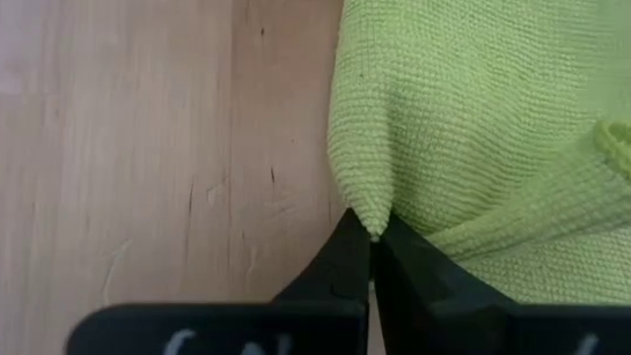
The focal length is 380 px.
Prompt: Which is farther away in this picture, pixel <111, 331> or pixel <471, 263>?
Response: Pixel <471, 263>

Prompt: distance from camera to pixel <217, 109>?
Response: 11.6 centimetres

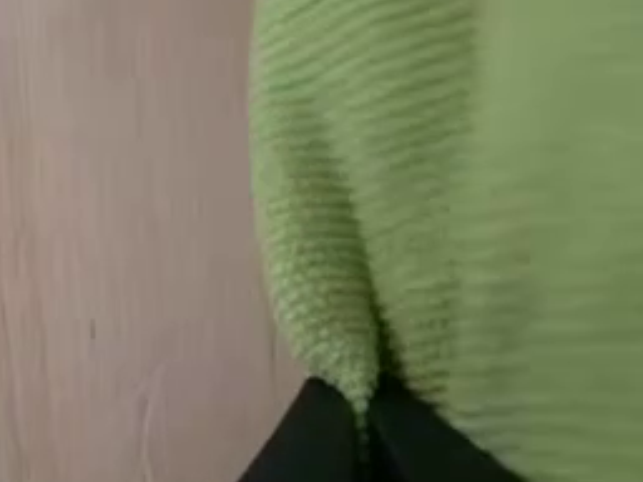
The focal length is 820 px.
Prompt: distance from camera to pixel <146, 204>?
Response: 12.0 centimetres

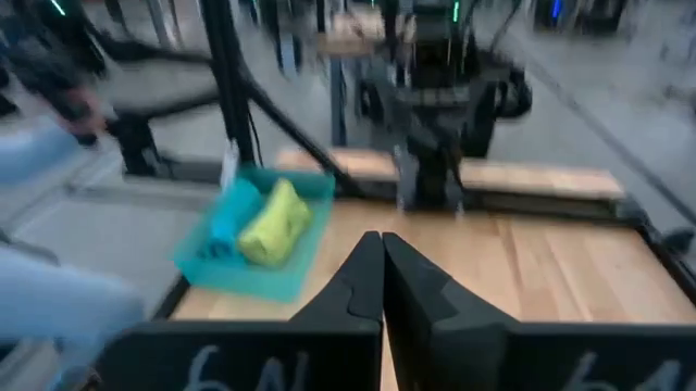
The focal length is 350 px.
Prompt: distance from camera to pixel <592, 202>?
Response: 67.5 centimetres

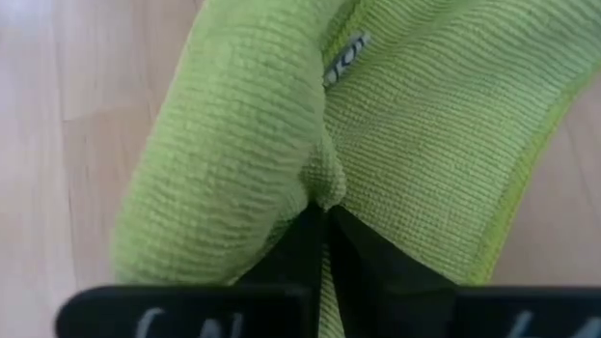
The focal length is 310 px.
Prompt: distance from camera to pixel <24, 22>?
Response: 14.5 centimetres

